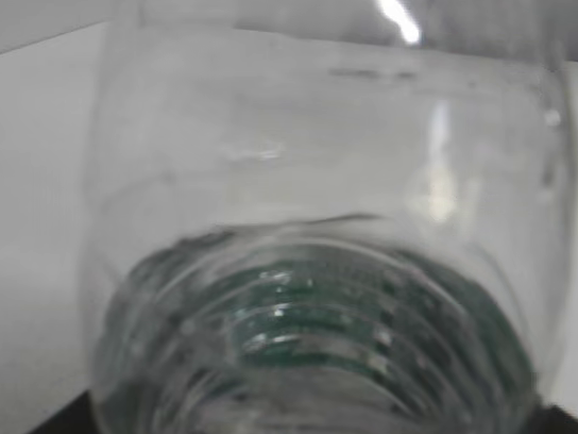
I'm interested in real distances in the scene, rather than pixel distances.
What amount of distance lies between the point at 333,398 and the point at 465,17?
0.598m

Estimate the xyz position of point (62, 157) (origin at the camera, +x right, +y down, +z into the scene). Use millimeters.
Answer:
(-141, -37, 327)

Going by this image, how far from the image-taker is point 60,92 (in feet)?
1.395

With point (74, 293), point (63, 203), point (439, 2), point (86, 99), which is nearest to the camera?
point (74, 293)

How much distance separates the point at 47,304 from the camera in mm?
213

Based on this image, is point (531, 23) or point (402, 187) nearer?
point (402, 187)

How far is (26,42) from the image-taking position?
548 mm

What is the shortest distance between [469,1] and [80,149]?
18.44 inches

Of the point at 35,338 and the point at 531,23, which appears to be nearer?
the point at 35,338

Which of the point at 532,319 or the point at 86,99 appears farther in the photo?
the point at 86,99

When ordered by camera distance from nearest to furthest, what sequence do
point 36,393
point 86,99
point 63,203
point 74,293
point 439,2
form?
point 36,393 → point 74,293 → point 63,203 → point 86,99 → point 439,2

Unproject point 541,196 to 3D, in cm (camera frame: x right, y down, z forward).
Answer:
(16.2, -1.3, 33.6)

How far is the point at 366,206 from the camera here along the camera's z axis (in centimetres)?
31.1

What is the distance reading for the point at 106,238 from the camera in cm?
26.9

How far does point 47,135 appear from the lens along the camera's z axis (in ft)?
1.158

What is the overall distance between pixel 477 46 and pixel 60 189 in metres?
0.483

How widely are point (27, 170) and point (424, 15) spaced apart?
0.460 metres

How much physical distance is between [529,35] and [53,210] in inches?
21.60

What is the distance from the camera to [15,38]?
53.5 cm

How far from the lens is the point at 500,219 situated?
12.18 inches

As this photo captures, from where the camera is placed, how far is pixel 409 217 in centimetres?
30.4

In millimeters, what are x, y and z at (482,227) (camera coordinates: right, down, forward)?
(111, 6, 300)

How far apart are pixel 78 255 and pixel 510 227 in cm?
23.3
